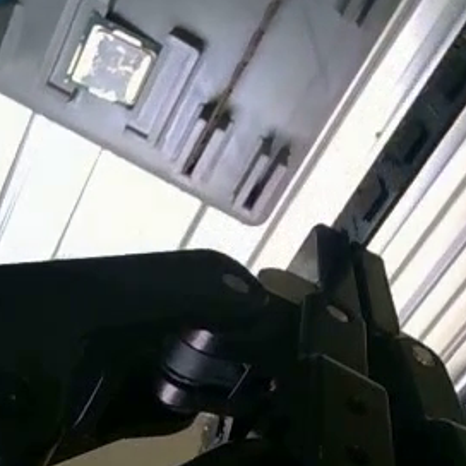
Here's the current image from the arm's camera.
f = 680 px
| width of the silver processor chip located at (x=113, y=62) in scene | 3.3 centimeters |
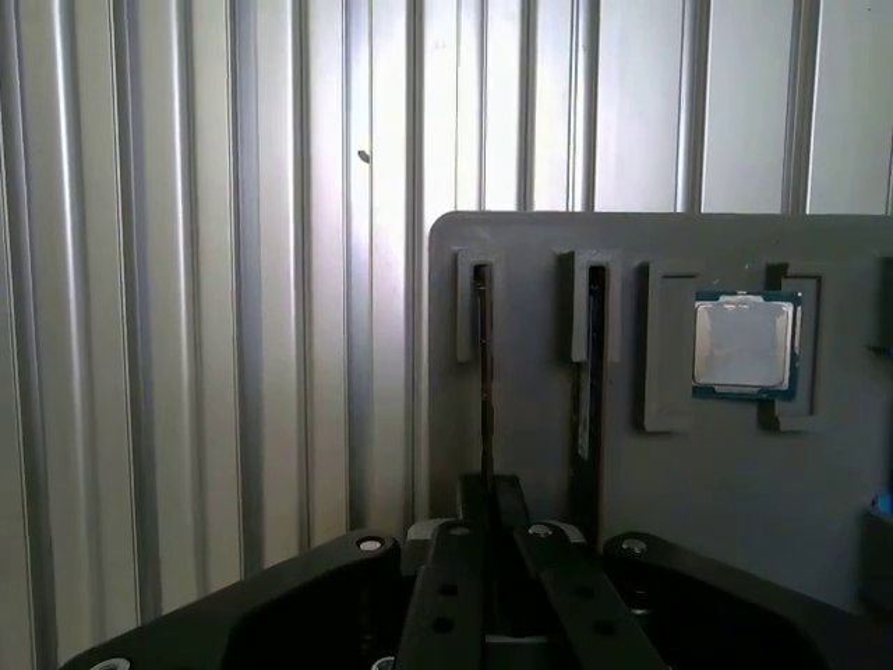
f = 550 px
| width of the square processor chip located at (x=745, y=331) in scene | 3.3 centimeters |
